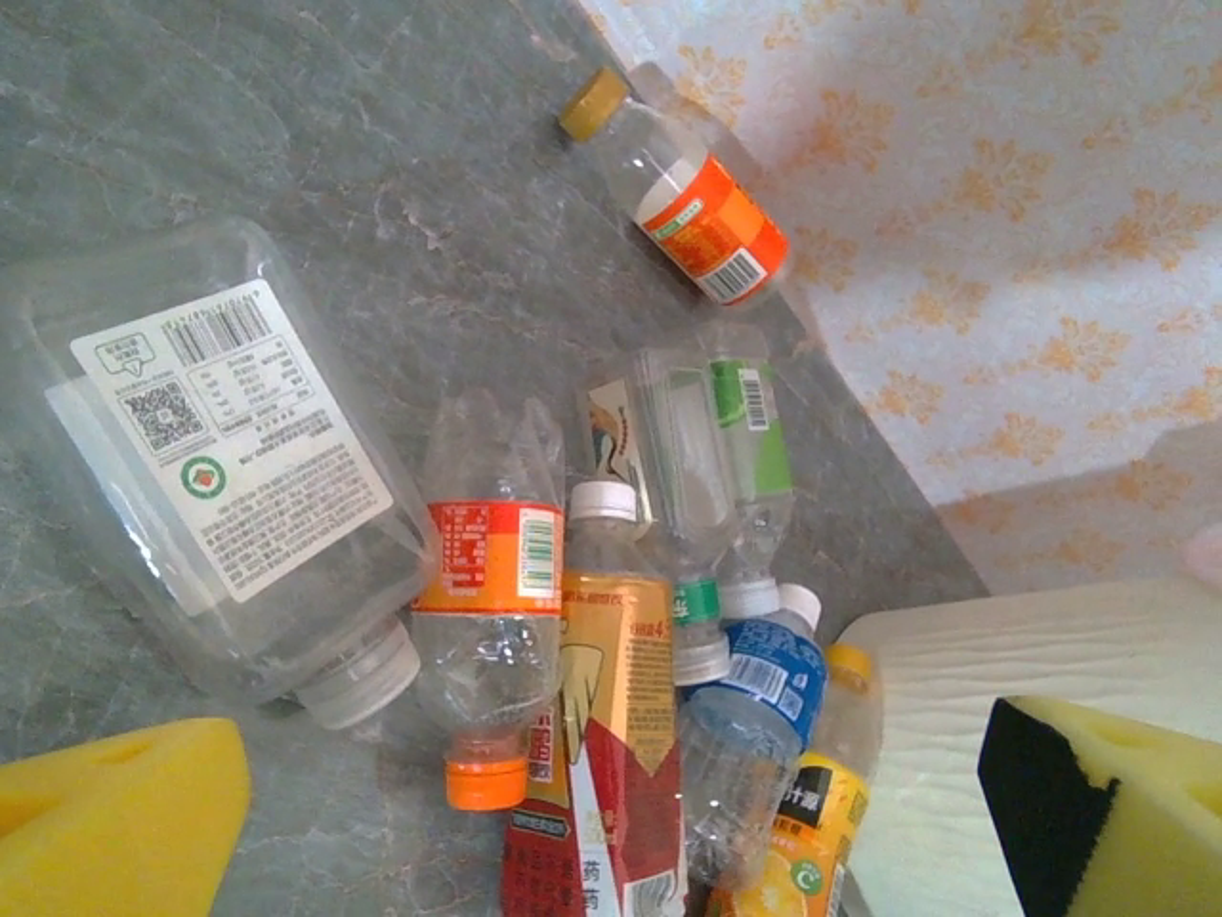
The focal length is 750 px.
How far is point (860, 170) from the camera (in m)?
0.483
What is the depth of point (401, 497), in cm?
25.6
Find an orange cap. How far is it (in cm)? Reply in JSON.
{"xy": [489, 784], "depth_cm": 27.3}
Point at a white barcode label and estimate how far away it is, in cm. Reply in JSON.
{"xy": [739, 272], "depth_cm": 44.2}
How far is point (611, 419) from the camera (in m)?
0.366
